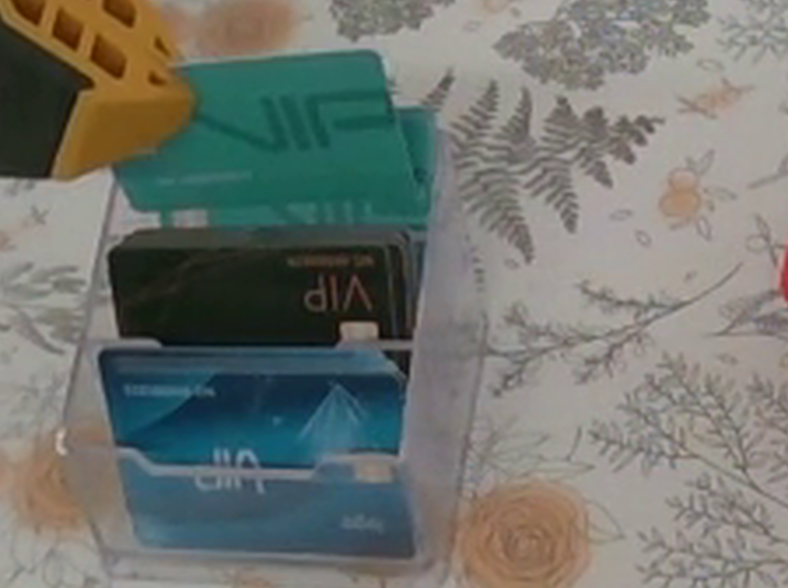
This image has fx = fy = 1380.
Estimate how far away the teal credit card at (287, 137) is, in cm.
38.4
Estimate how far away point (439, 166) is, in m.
0.390
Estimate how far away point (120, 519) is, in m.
0.405
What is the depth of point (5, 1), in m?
0.322
